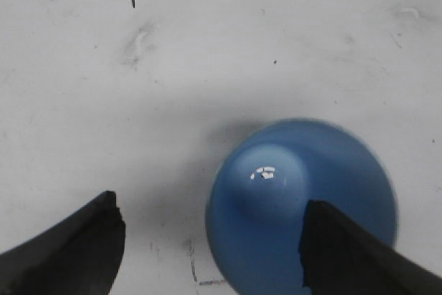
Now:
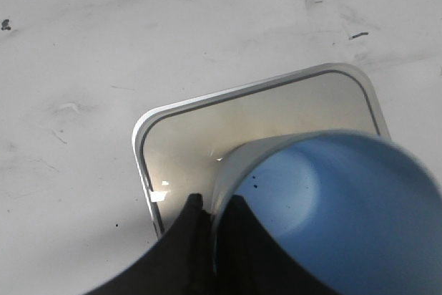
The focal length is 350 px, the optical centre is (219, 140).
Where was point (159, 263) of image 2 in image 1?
on the gripper
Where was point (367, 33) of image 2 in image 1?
out of view
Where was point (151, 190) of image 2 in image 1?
out of view
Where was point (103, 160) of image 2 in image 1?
[433, 73]
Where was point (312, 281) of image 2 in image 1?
on the gripper
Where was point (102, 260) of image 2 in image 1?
[414, 170]
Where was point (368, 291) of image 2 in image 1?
out of view
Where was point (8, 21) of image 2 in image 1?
out of view
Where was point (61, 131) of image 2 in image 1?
[399, 34]
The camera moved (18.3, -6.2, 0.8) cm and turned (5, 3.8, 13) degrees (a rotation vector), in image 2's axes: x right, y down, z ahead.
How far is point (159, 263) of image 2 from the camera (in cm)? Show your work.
Match in image 1: it moves with the camera, so can't triangulate
Estimated depth ~ 7.7 cm
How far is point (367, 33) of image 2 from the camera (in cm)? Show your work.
Match in image 1: out of view, so can't triangulate
Estimated depth ~ 25.1 cm
